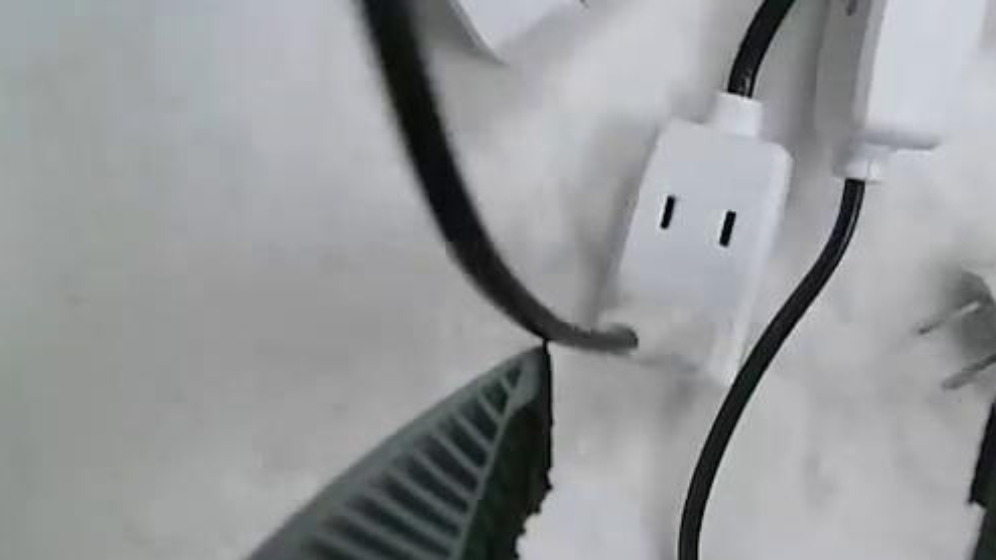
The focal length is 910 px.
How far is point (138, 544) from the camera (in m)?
0.218
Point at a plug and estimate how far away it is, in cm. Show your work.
Pixel: (716, 180)
Opposite edges: (665, 361), (737, 96)
Apparent size = sqrt((737 - 665)**2 + (361 - 96)**2) = 275 px
Actual size ~ 5.4 cm
Distance = focal length * actual size / apparent size = 910 * 5.4 / 275 = 17.9 cm
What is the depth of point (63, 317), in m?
0.216
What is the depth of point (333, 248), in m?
0.206
